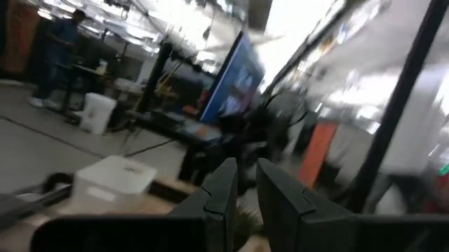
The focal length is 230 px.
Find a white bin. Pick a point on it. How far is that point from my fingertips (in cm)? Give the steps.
Where the fingertips would meet: pixel (247, 167), depth ≈ 11.0 cm
White bin: pixel (100, 104), depth ≈ 354.1 cm
Forward = object depth - fingertip depth = 354.1 - 11.0 = 343.1 cm
Right of the fingertips ≈ -198.2 cm
Down from the fingertips ≈ -39.0 cm
Distance = sqrt(forward^2 + right^2 + down^2) = sqrt(343.1^2 + (-198.2)^2 + (-39.0)^2) = 398.1 cm
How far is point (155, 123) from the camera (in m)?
1.08
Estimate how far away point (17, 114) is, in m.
3.21
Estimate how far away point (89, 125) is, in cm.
359.3
